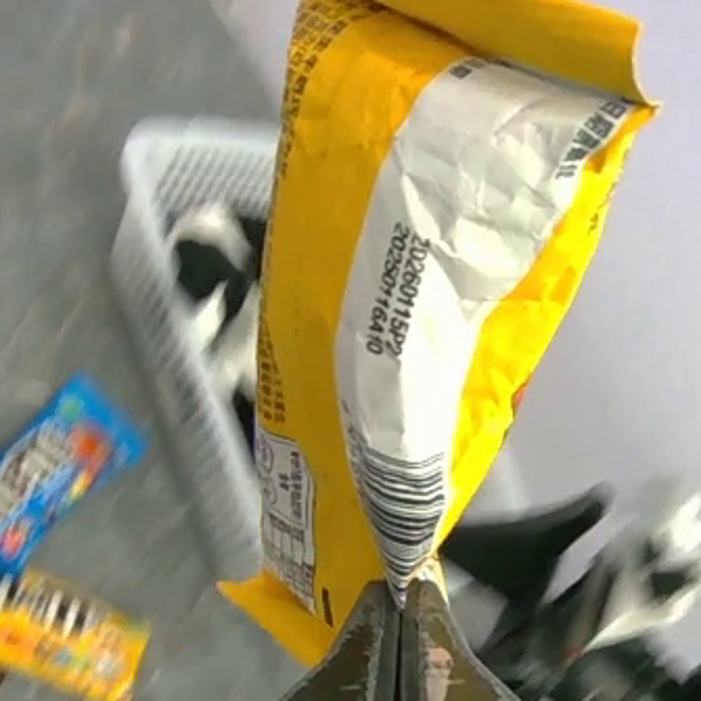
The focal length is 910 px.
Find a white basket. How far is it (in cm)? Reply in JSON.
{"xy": [197, 162], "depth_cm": 61.7}
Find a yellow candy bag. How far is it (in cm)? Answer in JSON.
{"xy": [30, 624], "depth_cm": 50.5}
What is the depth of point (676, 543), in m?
0.396
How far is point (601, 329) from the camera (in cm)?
79.2
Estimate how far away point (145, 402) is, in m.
0.631
